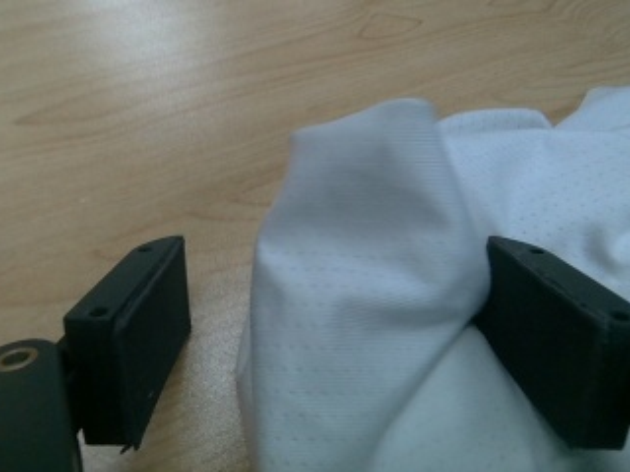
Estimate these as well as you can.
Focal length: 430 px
depth check: the surface at column 223, row 270 beyond the surface at column 516, row 394?
(A) No
(B) Yes
Answer: B
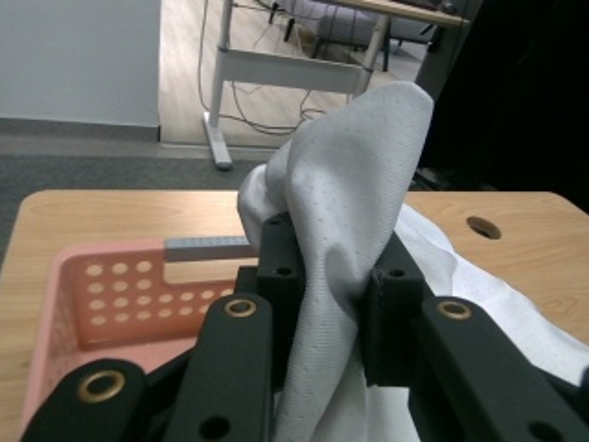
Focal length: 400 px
depth check: the surface at column 131, row 319 beyond the surface at column 39, row 48?
(A) Yes
(B) No
Answer: B
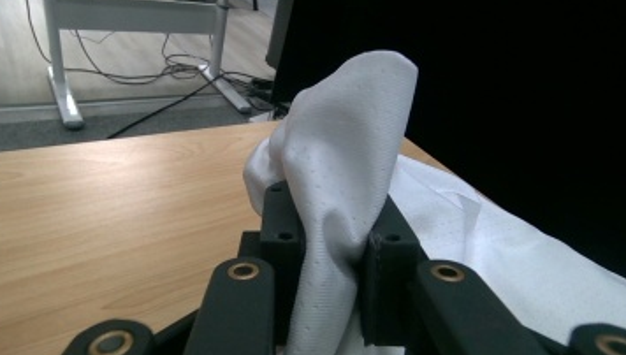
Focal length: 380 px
depth check: the surface at column 287, row 81 beyond the surface at column 473, row 308?
(A) Yes
(B) No
Answer: A
